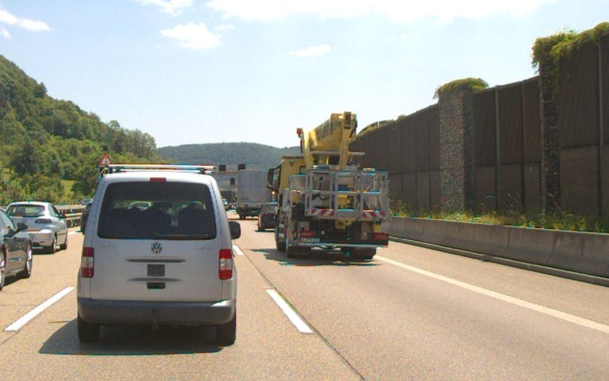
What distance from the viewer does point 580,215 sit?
1052 inches

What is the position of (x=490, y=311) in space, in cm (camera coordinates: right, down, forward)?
(267, 166, 1513)

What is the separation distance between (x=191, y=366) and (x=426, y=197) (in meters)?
39.6

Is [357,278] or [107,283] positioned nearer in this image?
[107,283]

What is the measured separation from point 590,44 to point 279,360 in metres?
20.4

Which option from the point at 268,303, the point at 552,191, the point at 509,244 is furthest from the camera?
the point at 552,191

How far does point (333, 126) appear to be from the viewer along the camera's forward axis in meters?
27.0

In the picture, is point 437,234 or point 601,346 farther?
point 437,234

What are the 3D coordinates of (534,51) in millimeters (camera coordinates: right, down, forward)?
(6753, -3899, 31159)

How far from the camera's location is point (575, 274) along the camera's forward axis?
22532mm

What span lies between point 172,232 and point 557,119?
872 inches

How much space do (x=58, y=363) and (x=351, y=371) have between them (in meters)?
2.75

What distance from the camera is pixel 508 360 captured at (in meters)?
10.4

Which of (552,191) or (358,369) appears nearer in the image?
(358,369)

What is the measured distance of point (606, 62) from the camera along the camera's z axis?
88.9 feet

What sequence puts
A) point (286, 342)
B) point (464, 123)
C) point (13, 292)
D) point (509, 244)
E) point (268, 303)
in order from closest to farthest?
point (286, 342) → point (268, 303) → point (13, 292) → point (509, 244) → point (464, 123)

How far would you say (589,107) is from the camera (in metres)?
28.3

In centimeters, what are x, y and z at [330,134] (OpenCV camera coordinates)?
(69, -146, 2811)

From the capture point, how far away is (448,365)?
9.93 meters

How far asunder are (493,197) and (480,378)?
32.2m

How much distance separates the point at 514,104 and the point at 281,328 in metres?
28.2

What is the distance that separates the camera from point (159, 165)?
11.3 m

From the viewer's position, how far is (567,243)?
24140mm
